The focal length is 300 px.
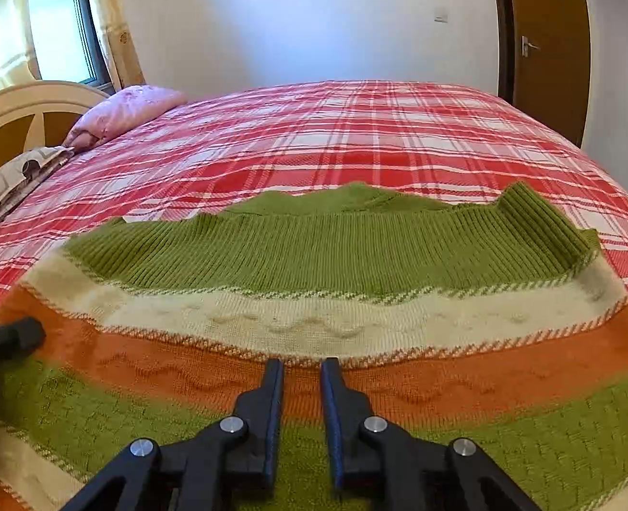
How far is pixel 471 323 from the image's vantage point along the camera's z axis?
117 millimetres

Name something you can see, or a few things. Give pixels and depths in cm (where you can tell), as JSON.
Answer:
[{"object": "striped knit sweater", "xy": [344, 268], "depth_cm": 15.4}, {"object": "red plaid bed", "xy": [344, 124], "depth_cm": 41.7}, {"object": "brown door", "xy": [546, 42]}, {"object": "patterned pillow", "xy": [4, 186]}, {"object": "pink pillow", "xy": [128, 109], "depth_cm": 97.1}]

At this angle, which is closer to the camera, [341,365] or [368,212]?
[341,365]

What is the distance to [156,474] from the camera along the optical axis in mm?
50

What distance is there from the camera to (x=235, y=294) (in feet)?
0.468

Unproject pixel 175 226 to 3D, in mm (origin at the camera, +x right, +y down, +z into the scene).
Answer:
(-107, -24, 210)

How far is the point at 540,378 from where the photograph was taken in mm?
89

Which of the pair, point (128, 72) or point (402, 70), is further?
point (402, 70)

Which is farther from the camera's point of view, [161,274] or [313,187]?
[313,187]

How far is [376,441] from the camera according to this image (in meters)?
0.067

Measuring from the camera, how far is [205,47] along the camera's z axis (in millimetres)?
1665

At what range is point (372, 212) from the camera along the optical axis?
201 millimetres

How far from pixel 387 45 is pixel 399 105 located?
1.538 m

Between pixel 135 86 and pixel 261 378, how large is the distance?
1735 millimetres

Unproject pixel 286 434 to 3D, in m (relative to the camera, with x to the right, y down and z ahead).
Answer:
(-0.009, 0.062, 0.090)

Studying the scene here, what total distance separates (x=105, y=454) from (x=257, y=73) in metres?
2.233

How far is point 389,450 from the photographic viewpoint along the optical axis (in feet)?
0.204

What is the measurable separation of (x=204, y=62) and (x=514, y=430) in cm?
241.2
